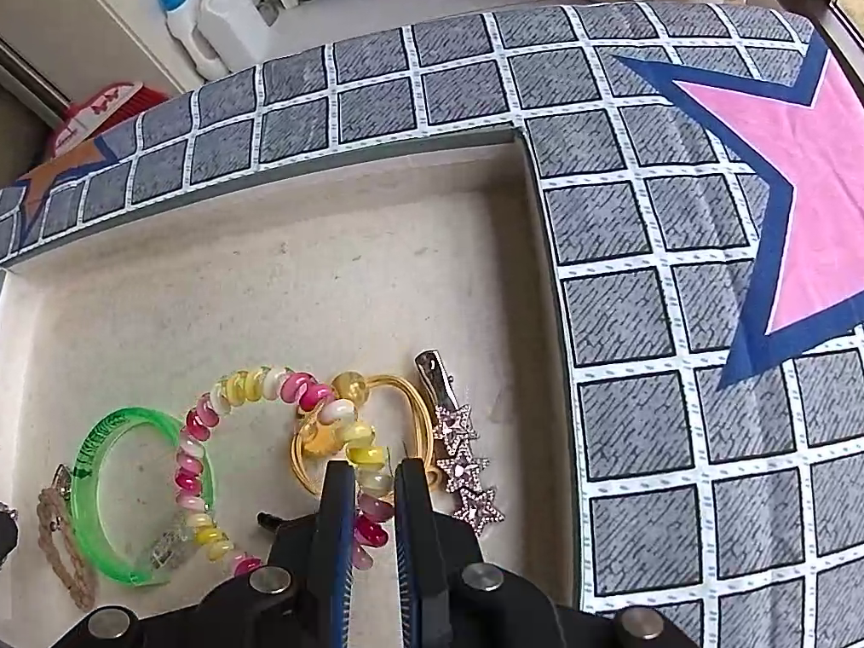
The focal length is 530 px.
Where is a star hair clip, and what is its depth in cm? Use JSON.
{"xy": [457, 435], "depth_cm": 16.9}
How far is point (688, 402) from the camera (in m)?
0.153
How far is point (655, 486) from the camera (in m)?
0.149
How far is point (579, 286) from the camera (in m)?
0.179
